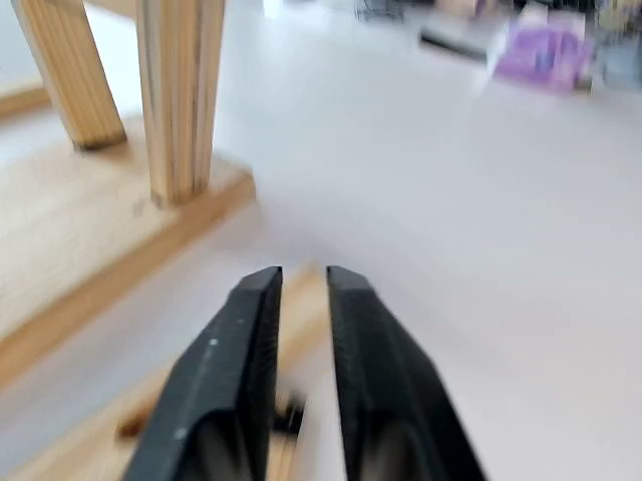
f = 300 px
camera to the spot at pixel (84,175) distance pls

About 21.1 centimetres.

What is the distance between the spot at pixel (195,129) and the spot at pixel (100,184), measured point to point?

I get 8.9 centimetres.

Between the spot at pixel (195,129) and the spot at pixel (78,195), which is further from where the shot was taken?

It's the spot at pixel (78,195).

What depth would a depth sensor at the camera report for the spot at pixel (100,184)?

20.6 centimetres, roughly.

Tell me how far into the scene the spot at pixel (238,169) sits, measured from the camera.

About 23.1 centimetres from the camera.

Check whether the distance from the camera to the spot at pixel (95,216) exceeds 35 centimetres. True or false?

False.

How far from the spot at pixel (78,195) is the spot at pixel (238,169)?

My estimate is 10.4 centimetres.

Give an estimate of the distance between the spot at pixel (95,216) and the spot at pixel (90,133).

Somewhere around 8.3 centimetres.

